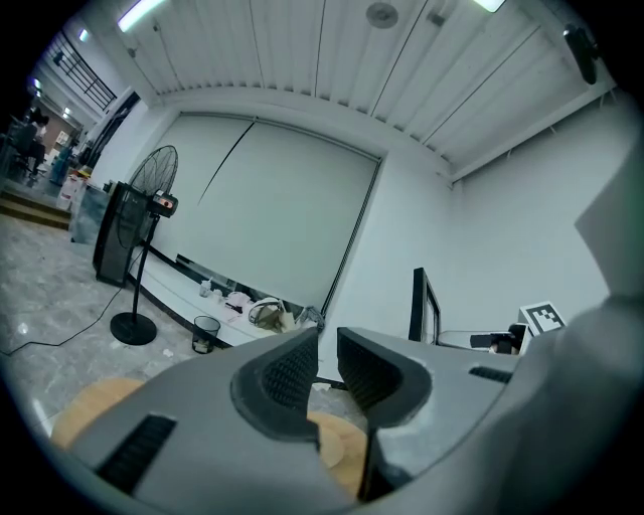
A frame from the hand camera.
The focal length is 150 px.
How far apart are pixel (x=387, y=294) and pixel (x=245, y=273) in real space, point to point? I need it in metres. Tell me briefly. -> In the real scene, pixel (x=387, y=294) and pixel (x=245, y=273) are separated by 1.408 metres, point to point.
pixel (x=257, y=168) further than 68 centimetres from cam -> yep
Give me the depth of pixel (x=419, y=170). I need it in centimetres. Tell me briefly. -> The range from the camera to pixel (x=419, y=170) is 153.0 centimetres.
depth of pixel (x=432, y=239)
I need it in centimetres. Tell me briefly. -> Pixel (x=432, y=239) is at a depth of 146.0 centimetres.
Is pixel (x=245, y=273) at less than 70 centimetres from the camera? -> nope
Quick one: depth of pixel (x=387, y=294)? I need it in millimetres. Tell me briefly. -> The camera is separated from pixel (x=387, y=294) by 1350 millimetres.
